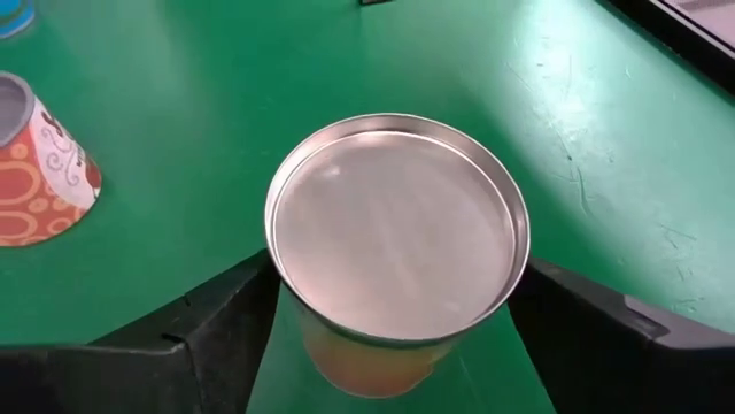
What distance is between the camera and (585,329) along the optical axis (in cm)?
7.3

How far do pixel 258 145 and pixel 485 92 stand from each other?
165 millimetres

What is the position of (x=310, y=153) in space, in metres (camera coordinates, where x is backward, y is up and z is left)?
(-0.099, 0.014, 0.014)

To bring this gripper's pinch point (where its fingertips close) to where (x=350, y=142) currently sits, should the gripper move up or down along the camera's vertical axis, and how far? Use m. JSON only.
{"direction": "up", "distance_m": 0.036}

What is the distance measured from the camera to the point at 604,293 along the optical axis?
7.6 cm

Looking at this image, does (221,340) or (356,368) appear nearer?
(221,340)

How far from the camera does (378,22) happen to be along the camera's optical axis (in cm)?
31.3

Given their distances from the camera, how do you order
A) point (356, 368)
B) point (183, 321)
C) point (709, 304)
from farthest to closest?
1. point (709, 304)
2. point (356, 368)
3. point (183, 321)

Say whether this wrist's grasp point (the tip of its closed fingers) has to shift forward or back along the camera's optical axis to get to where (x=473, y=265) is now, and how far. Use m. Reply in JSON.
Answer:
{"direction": "back", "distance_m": 0.024}

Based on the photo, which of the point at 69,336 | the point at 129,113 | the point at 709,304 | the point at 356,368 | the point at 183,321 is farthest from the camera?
the point at 129,113

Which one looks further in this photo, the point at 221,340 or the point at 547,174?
the point at 547,174

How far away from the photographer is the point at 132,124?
9.37 inches

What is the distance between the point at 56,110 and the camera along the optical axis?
0.24m

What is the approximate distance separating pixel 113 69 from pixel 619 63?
15.50 inches

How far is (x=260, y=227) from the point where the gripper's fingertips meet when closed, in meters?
0.11

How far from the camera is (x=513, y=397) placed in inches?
6.39

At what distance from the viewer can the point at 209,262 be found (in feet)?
0.62

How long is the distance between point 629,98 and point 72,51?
42.2 centimetres

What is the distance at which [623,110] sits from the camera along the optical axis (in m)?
0.27

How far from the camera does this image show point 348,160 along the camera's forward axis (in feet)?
0.33

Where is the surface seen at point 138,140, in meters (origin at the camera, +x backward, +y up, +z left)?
(-0.231, 0.042, 0.140)

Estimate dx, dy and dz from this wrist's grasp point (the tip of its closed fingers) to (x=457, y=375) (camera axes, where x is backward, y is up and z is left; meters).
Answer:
(-0.057, -0.056, -0.031)

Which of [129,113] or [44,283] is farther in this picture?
[129,113]

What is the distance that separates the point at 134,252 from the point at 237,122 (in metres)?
0.10

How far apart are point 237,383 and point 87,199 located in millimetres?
176

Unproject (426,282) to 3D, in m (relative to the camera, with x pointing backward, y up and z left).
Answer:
(-0.083, -0.016, -0.014)

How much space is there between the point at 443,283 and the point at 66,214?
20.1 centimetres
